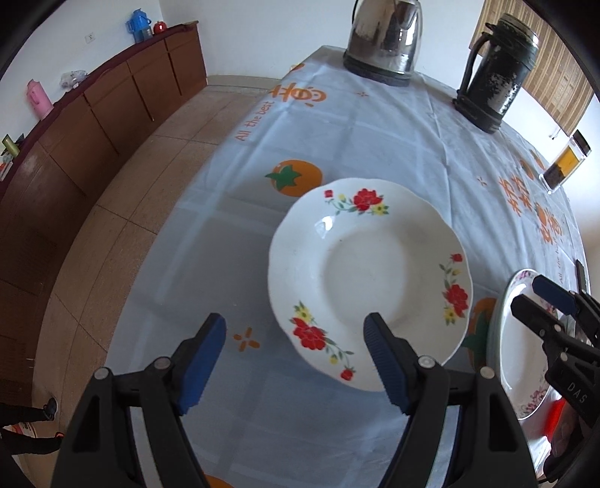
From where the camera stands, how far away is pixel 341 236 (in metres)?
0.200

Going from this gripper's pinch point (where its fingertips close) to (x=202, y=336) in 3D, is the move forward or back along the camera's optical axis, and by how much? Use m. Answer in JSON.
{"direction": "back", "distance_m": 0.041}

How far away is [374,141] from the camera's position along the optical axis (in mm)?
263

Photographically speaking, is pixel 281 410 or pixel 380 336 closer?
pixel 380 336

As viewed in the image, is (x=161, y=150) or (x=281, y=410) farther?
(x=161, y=150)

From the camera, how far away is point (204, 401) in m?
0.147

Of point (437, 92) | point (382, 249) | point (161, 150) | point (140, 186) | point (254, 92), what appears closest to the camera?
point (382, 249)

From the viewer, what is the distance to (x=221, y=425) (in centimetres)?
14.0

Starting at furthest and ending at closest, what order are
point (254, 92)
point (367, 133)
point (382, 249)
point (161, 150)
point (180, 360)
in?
point (254, 92)
point (161, 150)
point (367, 133)
point (382, 249)
point (180, 360)

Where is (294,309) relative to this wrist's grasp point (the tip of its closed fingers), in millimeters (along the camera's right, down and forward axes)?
(1, 2, 25)

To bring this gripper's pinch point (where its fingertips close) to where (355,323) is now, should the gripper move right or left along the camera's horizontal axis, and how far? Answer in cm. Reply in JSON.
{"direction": "right", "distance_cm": 5.0}

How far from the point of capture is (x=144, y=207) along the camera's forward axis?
1.166 m

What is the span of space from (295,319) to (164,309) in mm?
116

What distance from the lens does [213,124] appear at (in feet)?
4.798

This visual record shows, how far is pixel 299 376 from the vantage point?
0.523 ft

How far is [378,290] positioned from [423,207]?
0.304 feet

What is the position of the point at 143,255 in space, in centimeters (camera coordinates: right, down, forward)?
(-80.8, -0.4, 105.0)

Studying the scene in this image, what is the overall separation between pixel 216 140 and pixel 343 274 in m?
1.552

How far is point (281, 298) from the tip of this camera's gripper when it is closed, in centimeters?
2.5

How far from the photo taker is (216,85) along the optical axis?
1736 mm

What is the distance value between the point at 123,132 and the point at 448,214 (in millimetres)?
1920

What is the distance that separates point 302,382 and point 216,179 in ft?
0.698

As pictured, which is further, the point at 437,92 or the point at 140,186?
the point at 140,186

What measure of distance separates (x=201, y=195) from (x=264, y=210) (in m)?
0.072

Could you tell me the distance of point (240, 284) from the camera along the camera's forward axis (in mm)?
186

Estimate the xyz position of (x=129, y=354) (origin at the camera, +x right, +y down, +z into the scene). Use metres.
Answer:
(-0.149, 0.089, 0.155)

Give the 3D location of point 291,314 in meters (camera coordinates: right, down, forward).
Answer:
(-0.002, 0.039, 0.152)
